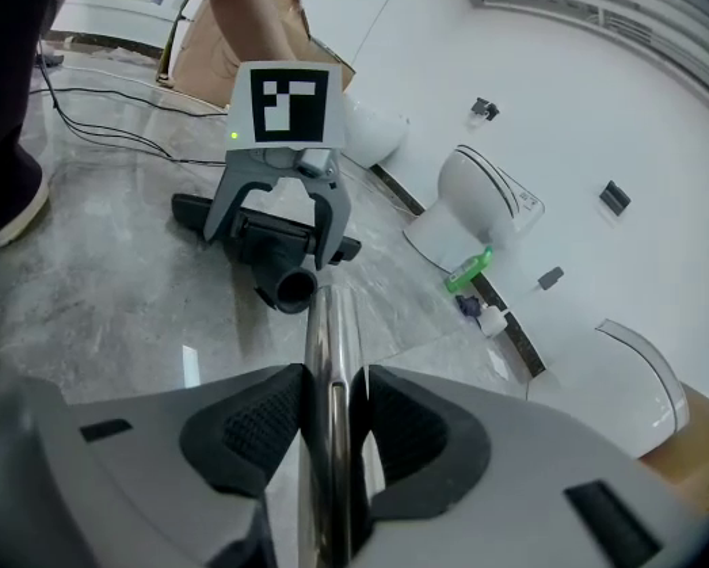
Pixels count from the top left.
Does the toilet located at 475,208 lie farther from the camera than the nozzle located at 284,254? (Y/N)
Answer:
Y
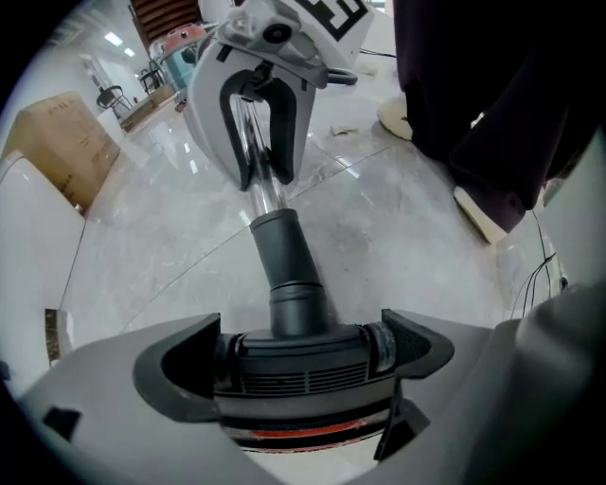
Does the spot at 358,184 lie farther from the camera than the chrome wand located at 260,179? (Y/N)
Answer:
Y
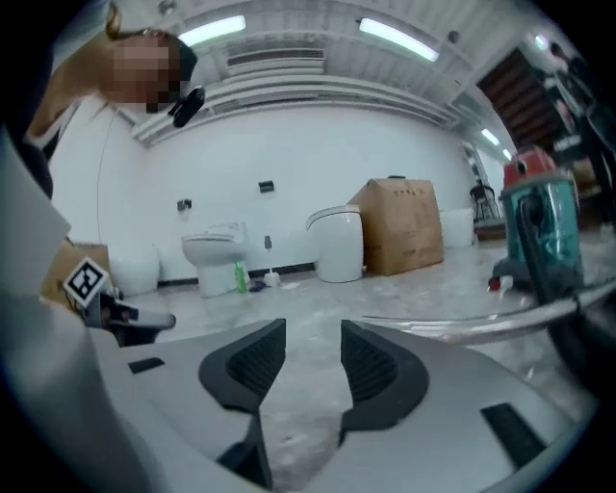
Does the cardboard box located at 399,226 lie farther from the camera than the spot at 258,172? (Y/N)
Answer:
N
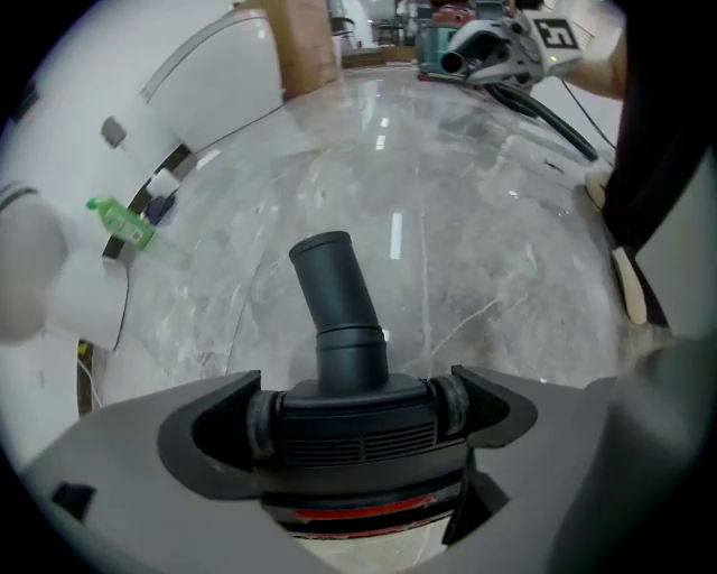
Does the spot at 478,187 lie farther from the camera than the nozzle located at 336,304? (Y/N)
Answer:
Y
